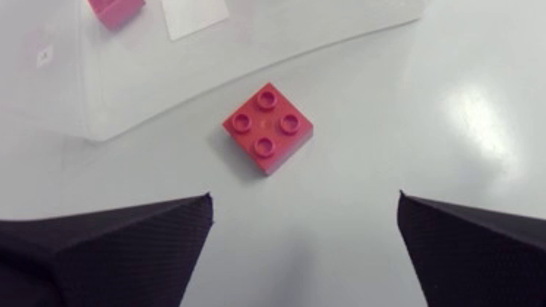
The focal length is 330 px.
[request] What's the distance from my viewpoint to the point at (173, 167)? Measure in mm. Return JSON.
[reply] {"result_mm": 179}
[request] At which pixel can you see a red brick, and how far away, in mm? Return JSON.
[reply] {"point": [270, 129], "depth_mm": 157}
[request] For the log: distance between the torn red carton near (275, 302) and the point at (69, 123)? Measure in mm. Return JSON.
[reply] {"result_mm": null}
